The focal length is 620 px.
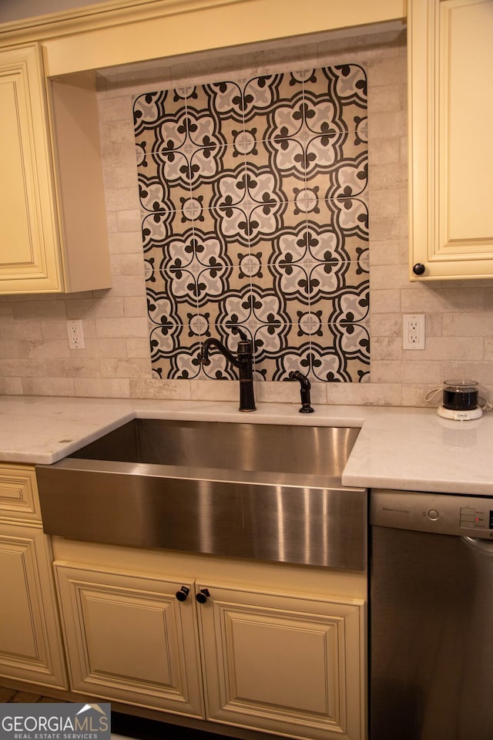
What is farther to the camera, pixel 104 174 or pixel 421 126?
pixel 104 174

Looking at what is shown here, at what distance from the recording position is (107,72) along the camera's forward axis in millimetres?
2279

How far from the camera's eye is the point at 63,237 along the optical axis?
2186 mm

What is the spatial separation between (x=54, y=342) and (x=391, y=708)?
184 cm

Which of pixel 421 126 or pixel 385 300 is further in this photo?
pixel 385 300

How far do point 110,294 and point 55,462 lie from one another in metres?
0.85

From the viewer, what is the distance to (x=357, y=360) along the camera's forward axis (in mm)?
2227

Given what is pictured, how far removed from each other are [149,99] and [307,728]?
216 centimetres

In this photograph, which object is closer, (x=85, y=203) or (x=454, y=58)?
(x=454, y=58)

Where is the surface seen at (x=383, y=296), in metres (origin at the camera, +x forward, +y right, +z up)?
(2.16, 0.48, 0.26)

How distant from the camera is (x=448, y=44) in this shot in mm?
1687

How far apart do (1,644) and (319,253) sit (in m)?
1.72

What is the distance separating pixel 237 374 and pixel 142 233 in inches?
25.9

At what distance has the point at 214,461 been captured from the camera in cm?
230

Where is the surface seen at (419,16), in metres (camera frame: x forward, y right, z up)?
(1.70, 0.47, 0.97)

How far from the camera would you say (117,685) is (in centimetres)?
195

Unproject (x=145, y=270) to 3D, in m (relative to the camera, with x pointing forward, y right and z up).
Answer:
(2.43, -0.40, 0.39)

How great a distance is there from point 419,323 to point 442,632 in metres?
1.00

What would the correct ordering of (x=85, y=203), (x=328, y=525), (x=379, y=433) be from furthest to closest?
(x=85, y=203), (x=379, y=433), (x=328, y=525)

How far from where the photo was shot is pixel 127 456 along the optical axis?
2271 mm

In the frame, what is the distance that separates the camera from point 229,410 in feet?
7.48

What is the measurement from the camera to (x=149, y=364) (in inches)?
98.0

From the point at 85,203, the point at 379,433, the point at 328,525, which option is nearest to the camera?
the point at 328,525
